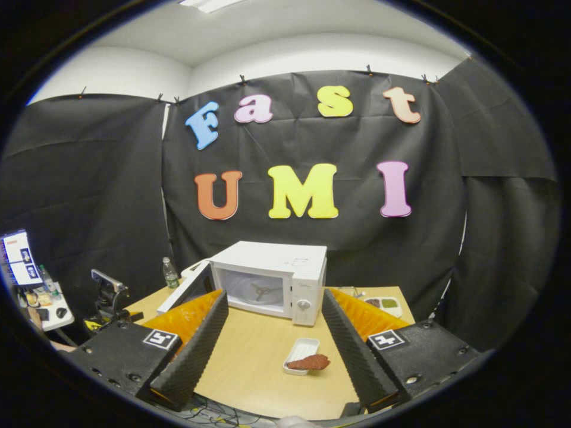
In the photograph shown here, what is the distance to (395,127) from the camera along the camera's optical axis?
2.504 ft

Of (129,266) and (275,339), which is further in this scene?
(129,266)

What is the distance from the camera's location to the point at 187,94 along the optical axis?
1083mm

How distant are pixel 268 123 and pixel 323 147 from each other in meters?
0.349

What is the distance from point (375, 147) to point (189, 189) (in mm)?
1122

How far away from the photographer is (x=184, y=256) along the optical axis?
1166 millimetres

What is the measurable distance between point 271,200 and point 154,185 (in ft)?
2.580

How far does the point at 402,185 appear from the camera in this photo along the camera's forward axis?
2.588ft

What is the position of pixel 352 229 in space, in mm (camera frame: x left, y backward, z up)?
(-328, -887, -82)

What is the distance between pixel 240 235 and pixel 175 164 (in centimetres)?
72.7

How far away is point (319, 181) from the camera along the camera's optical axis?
93.1cm

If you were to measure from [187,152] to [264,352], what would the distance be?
1294mm

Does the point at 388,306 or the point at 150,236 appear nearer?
the point at 388,306

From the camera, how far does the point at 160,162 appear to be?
3.451 ft

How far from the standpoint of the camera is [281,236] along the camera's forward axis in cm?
99.7

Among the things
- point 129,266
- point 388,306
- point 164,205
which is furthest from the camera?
point 164,205

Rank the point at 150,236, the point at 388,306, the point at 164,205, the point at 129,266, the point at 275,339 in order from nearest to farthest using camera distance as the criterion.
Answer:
the point at 275,339 → the point at 388,306 → the point at 129,266 → the point at 150,236 → the point at 164,205

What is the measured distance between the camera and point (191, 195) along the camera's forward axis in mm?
1103

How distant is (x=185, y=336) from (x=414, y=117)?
1190mm

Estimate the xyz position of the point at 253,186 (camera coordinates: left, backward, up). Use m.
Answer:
(0.170, -1.002, 0.170)

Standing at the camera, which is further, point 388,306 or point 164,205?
point 164,205

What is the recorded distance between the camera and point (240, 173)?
100.7cm

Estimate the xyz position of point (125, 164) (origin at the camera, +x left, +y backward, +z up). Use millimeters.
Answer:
(955, -801, 354)
